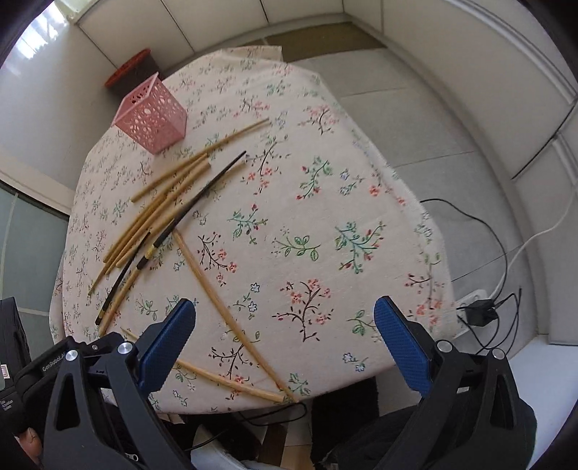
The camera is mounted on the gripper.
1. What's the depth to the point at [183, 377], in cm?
19.9cm
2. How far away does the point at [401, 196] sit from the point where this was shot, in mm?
223mm
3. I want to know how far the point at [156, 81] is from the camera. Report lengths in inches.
8.9in
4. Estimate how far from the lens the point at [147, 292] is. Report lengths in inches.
9.4in
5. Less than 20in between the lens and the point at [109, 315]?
Yep
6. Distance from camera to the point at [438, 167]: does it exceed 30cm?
Yep
